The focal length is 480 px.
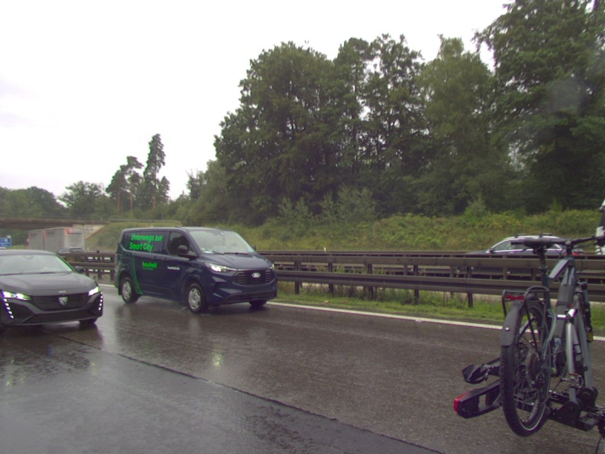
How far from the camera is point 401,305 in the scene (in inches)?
441

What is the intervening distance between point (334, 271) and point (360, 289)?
3.03ft

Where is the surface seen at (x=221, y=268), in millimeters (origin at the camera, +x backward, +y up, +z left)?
(-10908, -918, 1813)

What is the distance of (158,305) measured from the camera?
468 inches

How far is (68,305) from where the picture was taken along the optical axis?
8.69 m

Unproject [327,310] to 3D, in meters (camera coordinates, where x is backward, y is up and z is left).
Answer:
(-11.01, -1.87, -0.58)

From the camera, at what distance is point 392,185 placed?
185 feet

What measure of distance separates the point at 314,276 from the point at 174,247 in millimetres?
3790

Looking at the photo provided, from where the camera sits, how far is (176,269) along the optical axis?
36.5ft

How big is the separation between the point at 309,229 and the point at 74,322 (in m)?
42.5

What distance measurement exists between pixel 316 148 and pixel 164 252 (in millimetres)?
52533

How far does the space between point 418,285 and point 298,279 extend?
149 inches

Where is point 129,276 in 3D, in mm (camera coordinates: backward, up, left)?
(-12624, -1238, 4485)

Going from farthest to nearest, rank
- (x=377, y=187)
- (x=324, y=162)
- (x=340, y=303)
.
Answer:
(x=324, y=162), (x=377, y=187), (x=340, y=303)

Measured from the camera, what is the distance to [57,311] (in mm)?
8556

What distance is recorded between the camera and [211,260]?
438 inches

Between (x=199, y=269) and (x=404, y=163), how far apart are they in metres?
48.5

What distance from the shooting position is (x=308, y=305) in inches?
479

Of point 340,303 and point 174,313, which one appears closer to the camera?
point 174,313

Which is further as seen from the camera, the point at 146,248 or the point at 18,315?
the point at 146,248

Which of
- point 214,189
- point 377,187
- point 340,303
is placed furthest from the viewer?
point 214,189

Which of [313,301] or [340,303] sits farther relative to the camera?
[313,301]

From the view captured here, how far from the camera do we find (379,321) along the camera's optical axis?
11647mm
